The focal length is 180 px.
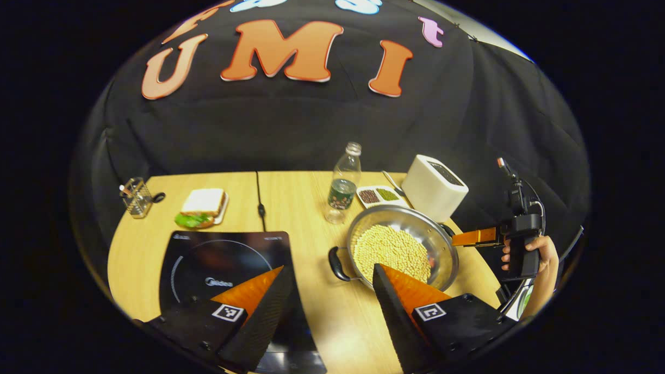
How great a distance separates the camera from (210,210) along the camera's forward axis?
1.081 feet

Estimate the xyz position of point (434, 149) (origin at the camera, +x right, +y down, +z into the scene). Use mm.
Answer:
(503, -215, 728)

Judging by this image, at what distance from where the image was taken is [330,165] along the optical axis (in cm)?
67.9

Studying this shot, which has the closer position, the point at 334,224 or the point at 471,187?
the point at 334,224

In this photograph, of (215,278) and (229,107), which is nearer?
(215,278)

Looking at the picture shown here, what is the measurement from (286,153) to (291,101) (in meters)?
0.215

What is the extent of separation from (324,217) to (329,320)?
11.28 inches

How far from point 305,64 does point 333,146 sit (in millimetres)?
351

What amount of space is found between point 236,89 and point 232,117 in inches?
4.26

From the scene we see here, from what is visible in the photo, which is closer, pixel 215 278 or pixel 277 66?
pixel 215 278

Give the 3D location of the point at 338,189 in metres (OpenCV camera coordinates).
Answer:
(0.013, 0.007, 0.368)

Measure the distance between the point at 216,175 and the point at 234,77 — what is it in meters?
0.385

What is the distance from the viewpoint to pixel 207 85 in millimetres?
336

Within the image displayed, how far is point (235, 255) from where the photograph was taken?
0.259 meters

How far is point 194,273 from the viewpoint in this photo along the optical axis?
0.199 m

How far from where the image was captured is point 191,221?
29.3 centimetres

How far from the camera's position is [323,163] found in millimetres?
665

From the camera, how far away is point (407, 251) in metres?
0.359

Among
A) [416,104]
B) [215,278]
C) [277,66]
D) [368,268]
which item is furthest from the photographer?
[416,104]

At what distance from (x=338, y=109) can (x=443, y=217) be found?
52.5 centimetres

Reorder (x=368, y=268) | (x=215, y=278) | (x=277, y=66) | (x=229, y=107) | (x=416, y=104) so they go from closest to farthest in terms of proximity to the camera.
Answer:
(x=215, y=278), (x=368, y=268), (x=277, y=66), (x=229, y=107), (x=416, y=104)

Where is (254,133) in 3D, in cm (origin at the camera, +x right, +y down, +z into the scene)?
(-26.2, -20.5, 51.3)

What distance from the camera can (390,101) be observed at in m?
0.531
